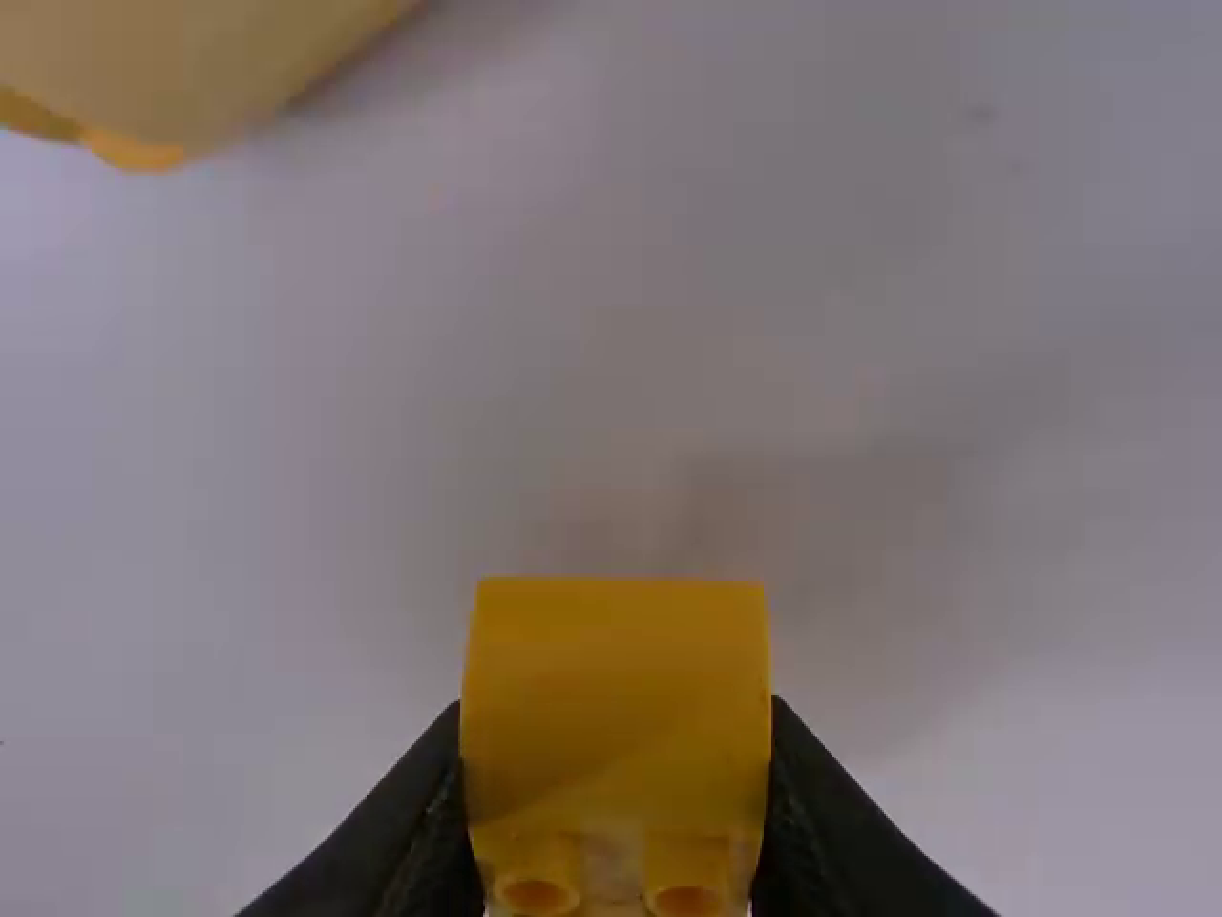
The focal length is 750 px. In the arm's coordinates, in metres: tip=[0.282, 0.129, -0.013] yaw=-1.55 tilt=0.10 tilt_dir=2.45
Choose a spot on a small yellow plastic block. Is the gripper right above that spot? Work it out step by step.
Small yellow plastic block: pixel (617, 667)
Where the gripper would land: (618, 741)
Gap right in the picture ≈ 0.000 m
Gap up in the picture ≈ 0.021 m
Picture right, in the arm's axes = (cos(yaw), sin(yaw)) = (cos(-1.55), sin(-1.55)) = (0.021, -1.000)
Picture up, in the arm's axes = (-sin(yaw), cos(yaw)) = (1.000, 0.021)
Move = gap right * picture right + gap up * picture up = 0.000 * (0.021, -1.000) + 0.021 * (1.000, 0.021) = (0.021, 0.000) m
New position = tip + move = (0.282, 0.129) + (0.021, 0.000) = (0.303, 0.129) m
Length of the move = sqrt(0.021^2 + 0.000^2) = 0.021 m
Lined up (within 0.02 m)? 0.021 >= 0.02, so no
